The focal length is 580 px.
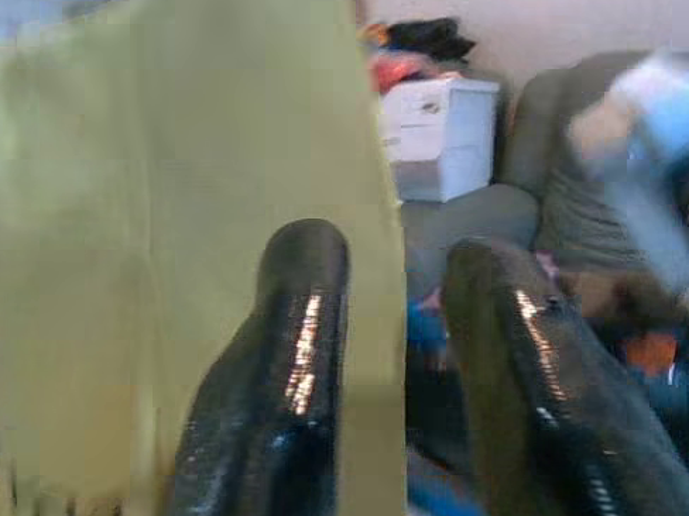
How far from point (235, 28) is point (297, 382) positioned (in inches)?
3.69

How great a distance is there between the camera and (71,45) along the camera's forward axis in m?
0.148

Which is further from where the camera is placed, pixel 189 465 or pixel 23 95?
pixel 23 95

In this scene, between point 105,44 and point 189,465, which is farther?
point 105,44

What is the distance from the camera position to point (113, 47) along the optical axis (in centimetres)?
14.3

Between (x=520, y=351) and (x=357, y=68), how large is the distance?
0.072 meters

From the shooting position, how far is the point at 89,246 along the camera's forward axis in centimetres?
15.1

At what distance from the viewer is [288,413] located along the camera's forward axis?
0.059 metres

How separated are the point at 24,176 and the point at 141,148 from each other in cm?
3.8

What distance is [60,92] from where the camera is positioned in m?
0.151

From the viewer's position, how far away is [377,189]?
0.122m

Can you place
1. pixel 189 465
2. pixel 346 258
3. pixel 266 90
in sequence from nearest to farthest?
pixel 189 465, pixel 346 258, pixel 266 90

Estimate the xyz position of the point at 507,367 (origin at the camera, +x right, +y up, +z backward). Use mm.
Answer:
(19, -13, -67)

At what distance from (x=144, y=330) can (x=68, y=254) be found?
30 mm

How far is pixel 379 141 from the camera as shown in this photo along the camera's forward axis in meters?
0.121

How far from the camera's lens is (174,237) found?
5.50 inches

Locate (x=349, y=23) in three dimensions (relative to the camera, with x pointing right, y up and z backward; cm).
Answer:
(0.1, 4.8, -11.4)

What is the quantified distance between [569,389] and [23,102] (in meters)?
0.157

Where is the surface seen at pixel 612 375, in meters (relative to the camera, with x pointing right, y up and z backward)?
(0.031, -0.014, -0.066)

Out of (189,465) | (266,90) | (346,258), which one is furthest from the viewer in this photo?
(266,90)

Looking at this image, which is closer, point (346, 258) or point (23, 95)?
point (346, 258)

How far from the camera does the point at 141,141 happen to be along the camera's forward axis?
5.67 inches

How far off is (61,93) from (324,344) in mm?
123
